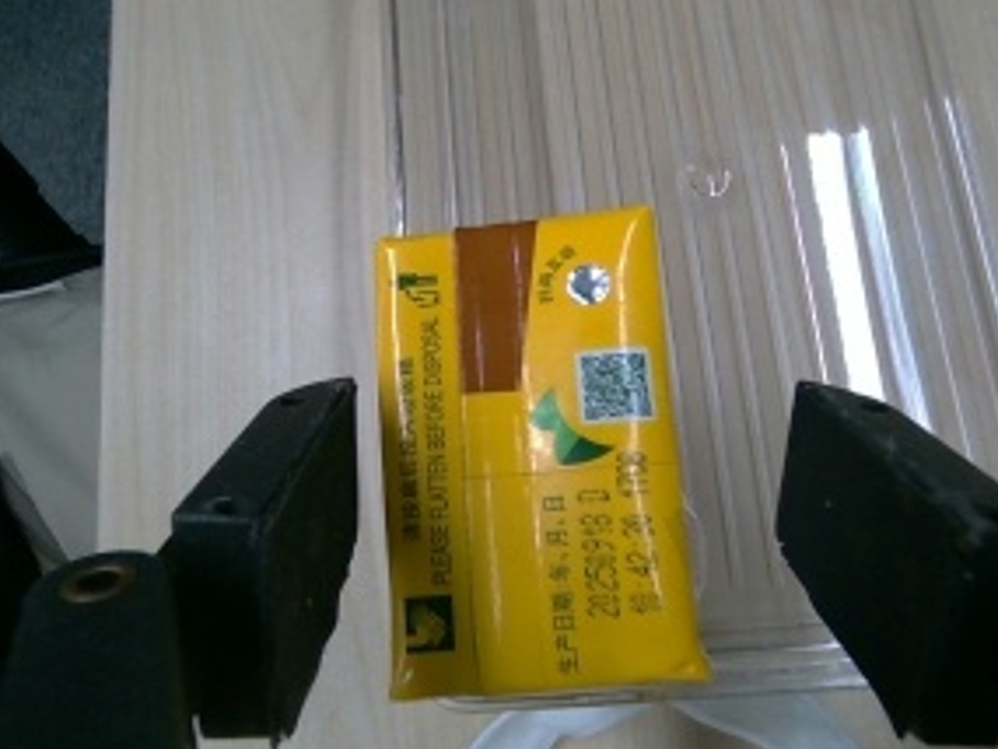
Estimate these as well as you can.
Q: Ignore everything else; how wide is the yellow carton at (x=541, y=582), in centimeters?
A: 3.8 cm or so.
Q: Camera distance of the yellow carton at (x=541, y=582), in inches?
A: It's about 3.8 in away.
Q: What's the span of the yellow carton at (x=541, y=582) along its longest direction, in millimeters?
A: About 61 mm, I think.
